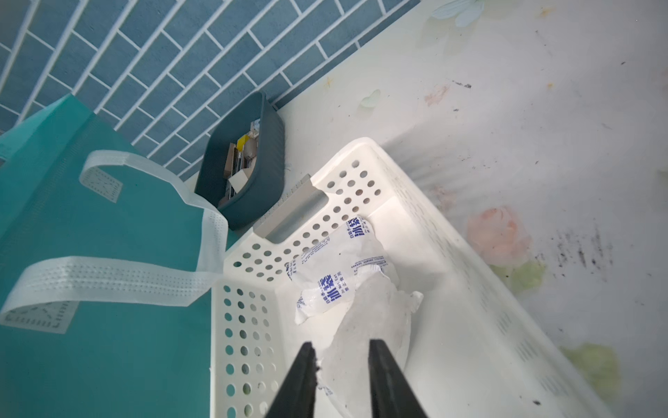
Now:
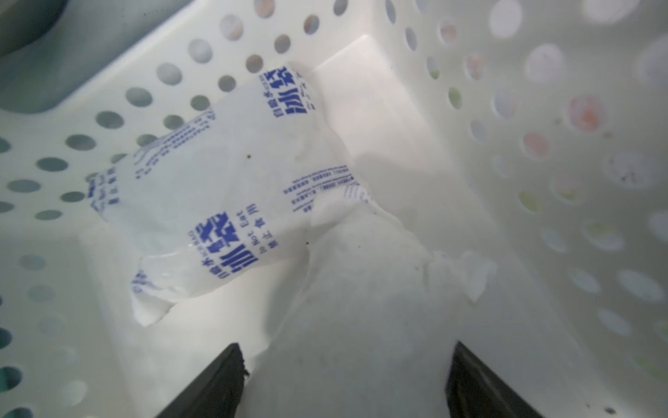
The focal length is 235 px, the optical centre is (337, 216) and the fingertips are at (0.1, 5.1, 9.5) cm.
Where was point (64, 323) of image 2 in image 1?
[269, 322]
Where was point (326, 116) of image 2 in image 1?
[375, 233]
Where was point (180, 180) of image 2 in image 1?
[315, 263]
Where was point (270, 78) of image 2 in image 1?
[350, 223]
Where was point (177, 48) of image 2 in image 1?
[319, 219]
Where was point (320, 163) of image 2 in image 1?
[367, 255]
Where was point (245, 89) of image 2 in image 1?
[341, 227]
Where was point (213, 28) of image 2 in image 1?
[330, 211]
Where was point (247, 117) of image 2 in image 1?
[340, 238]
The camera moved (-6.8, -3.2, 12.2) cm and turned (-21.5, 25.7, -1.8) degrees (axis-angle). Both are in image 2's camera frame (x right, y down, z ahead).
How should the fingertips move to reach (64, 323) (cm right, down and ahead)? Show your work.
In image 1: (269, 322)
Lens distortion: small, but non-square pixels can throw off triangulation
Estimated depth ~ 10.3 cm
Right of the camera ~ -12.0 cm
Down from the camera ~ 4.4 cm
Offset = (right, down, depth) - fingertips = (-12.0, 4.4, 10.3) - (0.1, 5.1, 9.5) = (-12.1, -0.7, 0.8) cm
Is that point where the fingertips would close? no
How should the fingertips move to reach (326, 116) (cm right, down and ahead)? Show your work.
In image 1: (375, 233)
Lens distortion: small
Corrected for the turn = (375, 233) rotated by (21.5, -25.7, 1.8) degrees = (266, 140)
Shift in x = 266 - 326 = -60 px
Pixels from centre = 266 - 337 = -71 px
Depth = (focal length * move right - pixels from centre * move ahead) / shift = (235 * (-6.8) - (-71) * 12.2) / (-60) = (-1598 - (-866.2)) / (-60) = -731.8 / (-60) = 12.2 cm
Right of the camera ~ -0.5 cm
Down from the camera ~ -4.9 cm
Offset = (right, down, depth) - fingertips = (-0.5, -4.9, 12.2) - (0.1, 5.1, 9.5) = (-0.6, -10.0, 2.7) cm
Is that point where the fingertips would close? no
